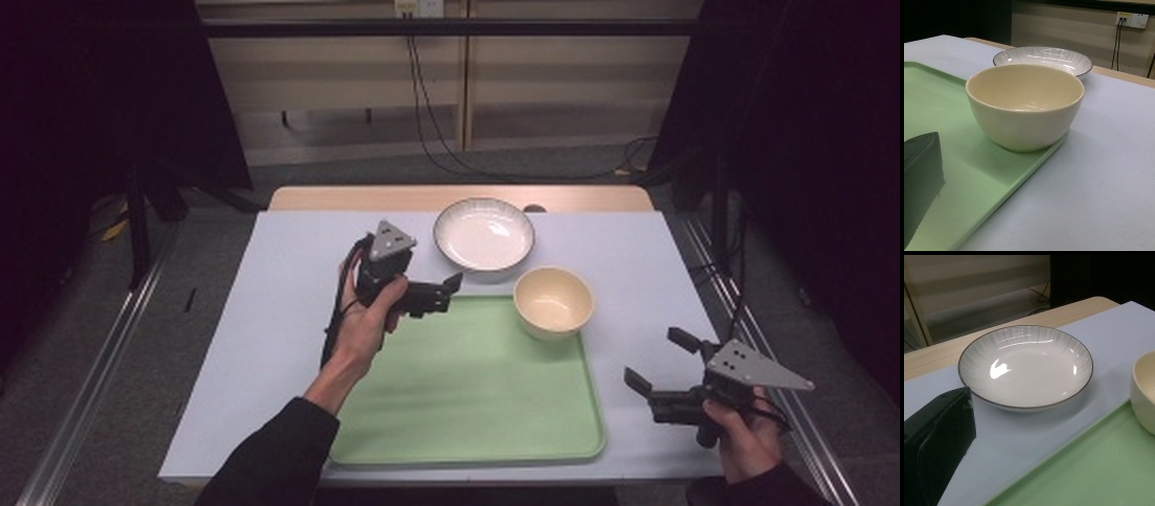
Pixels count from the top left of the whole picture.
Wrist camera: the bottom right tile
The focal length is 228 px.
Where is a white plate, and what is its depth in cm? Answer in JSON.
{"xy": [1024, 367], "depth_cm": 33.6}
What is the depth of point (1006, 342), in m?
0.361
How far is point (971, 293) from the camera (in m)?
1.382
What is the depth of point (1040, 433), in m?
0.261
